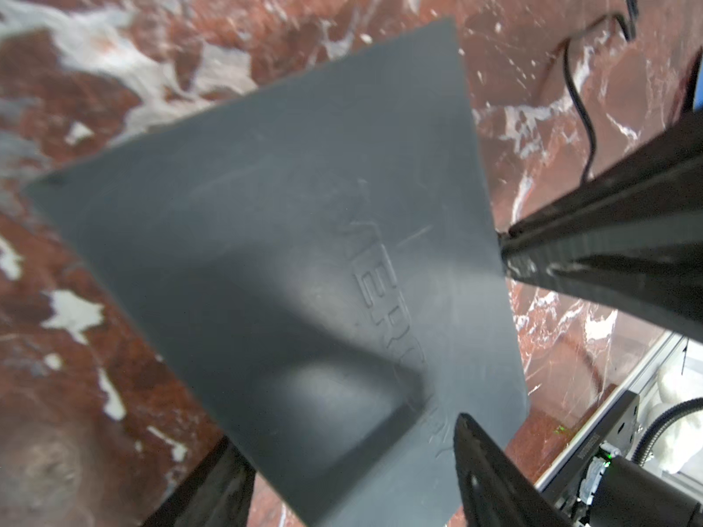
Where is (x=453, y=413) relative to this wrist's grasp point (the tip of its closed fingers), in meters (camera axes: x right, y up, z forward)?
(0.037, -0.001, 0.015)

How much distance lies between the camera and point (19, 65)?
0.060 m

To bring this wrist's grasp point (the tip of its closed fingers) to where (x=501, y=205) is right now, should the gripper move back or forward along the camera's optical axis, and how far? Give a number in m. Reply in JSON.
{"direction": "forward", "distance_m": 0.053}

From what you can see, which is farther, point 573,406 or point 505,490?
point 573,406

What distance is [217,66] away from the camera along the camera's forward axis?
77mm

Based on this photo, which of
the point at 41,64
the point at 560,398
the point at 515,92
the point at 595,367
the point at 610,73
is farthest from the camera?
the point at 595,367

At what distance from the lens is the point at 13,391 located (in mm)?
67

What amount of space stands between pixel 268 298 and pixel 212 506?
0.153ft

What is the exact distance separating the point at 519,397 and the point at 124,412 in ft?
0.479

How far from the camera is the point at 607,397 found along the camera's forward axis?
284 mm

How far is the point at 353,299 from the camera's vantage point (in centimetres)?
7.8

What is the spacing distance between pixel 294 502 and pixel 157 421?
43 mm

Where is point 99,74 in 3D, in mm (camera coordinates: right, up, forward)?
(-55, 39, 66)

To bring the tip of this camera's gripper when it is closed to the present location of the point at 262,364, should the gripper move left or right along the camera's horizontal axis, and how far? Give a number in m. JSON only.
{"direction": "left", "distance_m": 0.021}

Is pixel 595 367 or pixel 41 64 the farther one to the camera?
pixel 595 367

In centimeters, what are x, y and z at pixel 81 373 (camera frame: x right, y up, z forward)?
(-6.6, -2.5, 7.3)

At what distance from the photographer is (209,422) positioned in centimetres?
9.0

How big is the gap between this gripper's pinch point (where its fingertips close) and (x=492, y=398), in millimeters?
63

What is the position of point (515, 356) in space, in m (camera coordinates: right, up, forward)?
(0.070, -0.037, 0.125)

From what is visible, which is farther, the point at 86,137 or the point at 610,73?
the point at 610,73

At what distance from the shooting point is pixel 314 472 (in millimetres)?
81

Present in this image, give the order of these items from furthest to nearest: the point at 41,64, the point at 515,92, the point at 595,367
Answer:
the point at 595,367, the point at 515,92, the point at 41,64

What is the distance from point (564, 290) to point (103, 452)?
148mm

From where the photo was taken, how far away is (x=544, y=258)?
3.97 inches

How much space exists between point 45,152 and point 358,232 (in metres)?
0.069

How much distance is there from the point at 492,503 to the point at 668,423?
386mm

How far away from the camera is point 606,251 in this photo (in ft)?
0.278
